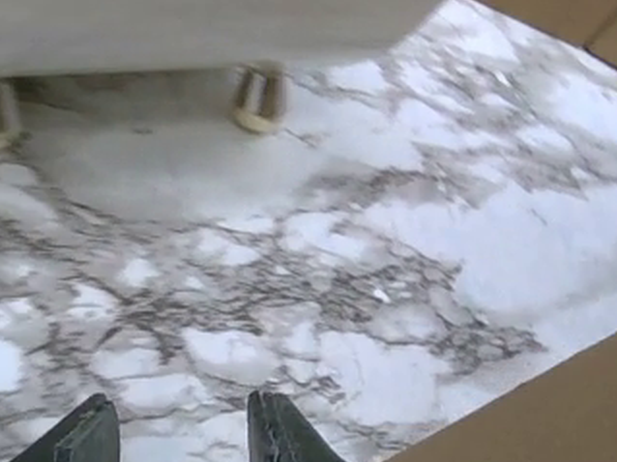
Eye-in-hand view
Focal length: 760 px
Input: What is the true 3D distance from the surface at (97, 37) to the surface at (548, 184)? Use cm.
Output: 29.4
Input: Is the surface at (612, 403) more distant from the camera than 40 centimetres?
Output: No.
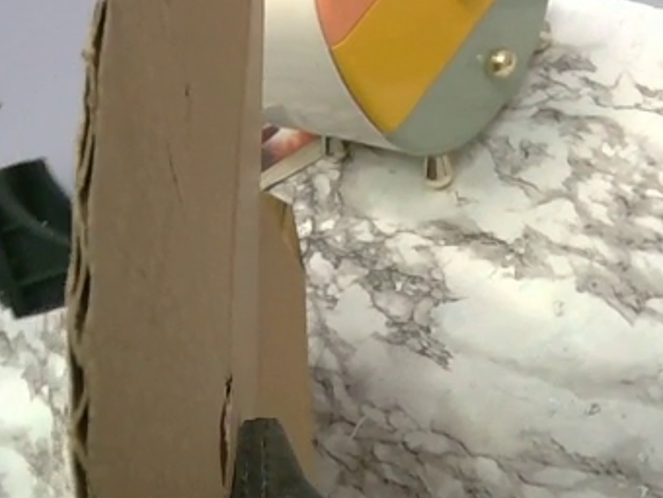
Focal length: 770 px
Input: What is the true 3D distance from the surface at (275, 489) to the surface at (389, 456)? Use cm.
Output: 42.8
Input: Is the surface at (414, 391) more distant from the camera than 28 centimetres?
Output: Yes.
